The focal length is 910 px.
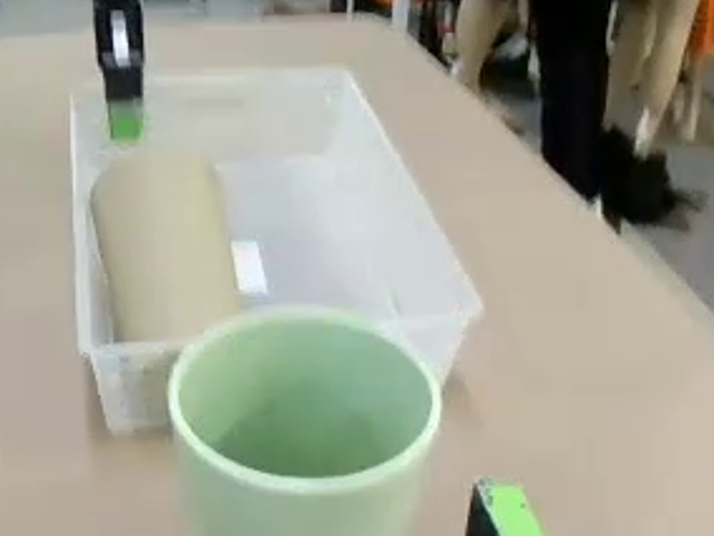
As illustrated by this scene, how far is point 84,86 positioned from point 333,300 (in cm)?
42.7

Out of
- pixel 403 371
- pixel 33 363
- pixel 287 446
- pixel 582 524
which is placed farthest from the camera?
pixel 33 363

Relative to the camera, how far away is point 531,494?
18.57 inches

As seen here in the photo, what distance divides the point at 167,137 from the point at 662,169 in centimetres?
205.5

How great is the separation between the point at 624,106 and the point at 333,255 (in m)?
1.998

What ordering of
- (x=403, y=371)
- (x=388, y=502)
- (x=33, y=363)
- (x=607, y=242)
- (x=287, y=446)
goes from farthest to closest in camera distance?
(x=607, y=242) > (x=33, y=363) > (x=287, y=446) > (x=403, y=371) > (x=388, y=502)

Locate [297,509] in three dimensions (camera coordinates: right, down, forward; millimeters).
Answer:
(-16, 70, 259)

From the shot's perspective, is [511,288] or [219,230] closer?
[219,230]

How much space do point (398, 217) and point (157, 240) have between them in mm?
172

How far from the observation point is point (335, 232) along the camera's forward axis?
26.69 inches

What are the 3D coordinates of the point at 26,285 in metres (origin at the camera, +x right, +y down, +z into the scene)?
(-0.221, 0.013, 0.589)

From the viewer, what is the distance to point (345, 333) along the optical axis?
12.57 inches

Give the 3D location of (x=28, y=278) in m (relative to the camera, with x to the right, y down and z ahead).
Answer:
(-0.222, 0.008, 0.596)

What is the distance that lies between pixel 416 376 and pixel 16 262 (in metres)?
0.400

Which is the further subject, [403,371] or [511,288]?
[511,288]

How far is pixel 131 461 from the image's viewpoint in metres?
0.467

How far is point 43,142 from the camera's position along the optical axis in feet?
2.516

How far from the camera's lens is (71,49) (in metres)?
0.962

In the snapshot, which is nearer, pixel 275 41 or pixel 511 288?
pixel 511 288

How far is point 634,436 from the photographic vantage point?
0.514m

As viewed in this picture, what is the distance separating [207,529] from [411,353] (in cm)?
8.9

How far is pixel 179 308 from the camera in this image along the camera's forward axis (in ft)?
1.535

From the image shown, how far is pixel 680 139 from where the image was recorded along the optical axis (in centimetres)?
288.9
